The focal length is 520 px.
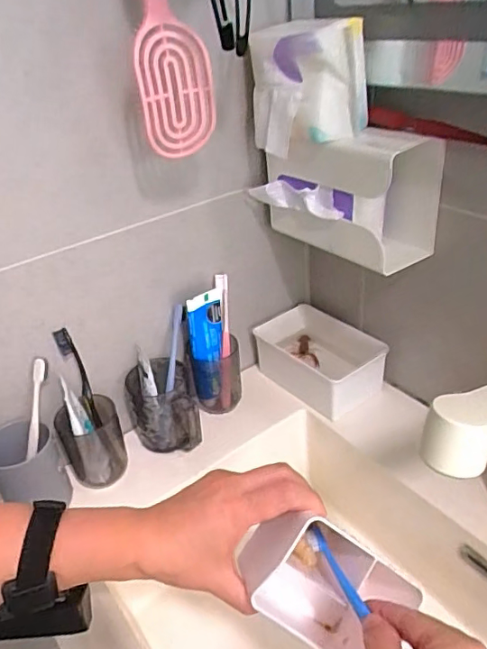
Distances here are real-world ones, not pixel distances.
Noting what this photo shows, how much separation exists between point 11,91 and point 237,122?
0.864ft

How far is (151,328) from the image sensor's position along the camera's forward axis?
0.660 metres

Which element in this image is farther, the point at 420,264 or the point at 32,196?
the point at 420,264

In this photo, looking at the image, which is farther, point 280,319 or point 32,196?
point 280,319

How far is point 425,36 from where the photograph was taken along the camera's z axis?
51.8 centimetres

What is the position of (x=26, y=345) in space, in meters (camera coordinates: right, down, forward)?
(-0.235, 0.023, 0.565)

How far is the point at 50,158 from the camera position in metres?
0.515

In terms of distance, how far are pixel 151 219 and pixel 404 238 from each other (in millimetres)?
303

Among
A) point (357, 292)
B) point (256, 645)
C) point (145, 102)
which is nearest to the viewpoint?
point (145, 102)

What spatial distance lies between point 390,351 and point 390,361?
0.062 ft

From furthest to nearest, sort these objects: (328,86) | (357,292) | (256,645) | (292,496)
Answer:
(357,292) > (256,645) > (328,86) > (292,496)

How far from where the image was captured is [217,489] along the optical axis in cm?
40.3

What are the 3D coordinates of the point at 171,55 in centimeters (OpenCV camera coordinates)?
(-6.5, -24.5, 47.3)

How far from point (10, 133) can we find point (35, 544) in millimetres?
356

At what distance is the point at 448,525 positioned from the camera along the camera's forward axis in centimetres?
57.1

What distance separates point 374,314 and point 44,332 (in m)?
0.435

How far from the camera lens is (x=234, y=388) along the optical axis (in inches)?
28.75

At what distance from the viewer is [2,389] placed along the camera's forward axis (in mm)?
568

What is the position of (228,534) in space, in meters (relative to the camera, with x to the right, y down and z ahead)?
(-0.011, 0.156, 0.385)

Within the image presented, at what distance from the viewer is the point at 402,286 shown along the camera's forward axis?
26.91 inches

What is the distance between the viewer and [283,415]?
2.340 ft

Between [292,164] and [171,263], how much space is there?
188 mm

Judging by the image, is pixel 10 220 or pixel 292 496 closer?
pixel 292 496
